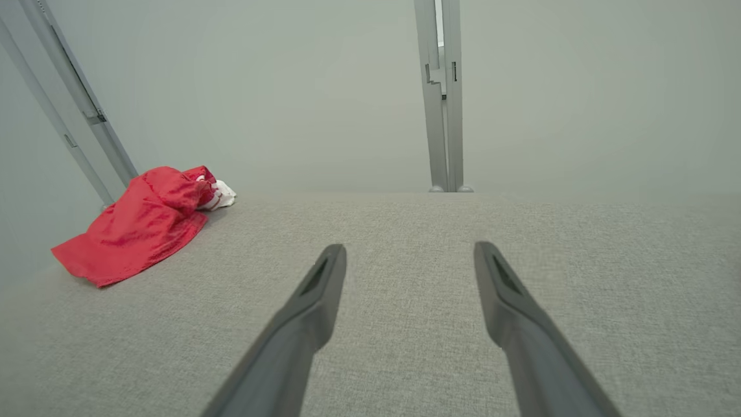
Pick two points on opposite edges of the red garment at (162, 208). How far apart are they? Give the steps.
Real size ≈ 21.2 cm
Opposite edges: (83, 277), (207, 170)
Apparent size = √((207 - 83)² + (277 - 170)²) = 164 px
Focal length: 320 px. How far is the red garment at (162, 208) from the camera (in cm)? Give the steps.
Depth = focal length × real size / apparent size = 320 × 21.2 / 164 = 41.4 cm
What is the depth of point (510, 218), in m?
0.36
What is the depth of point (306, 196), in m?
0.50
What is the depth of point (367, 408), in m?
0.20
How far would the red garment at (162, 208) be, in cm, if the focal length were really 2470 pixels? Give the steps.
Depth = focal length × real size / apparent size = 2470 × 21.2 / 164 = 319.3 cm
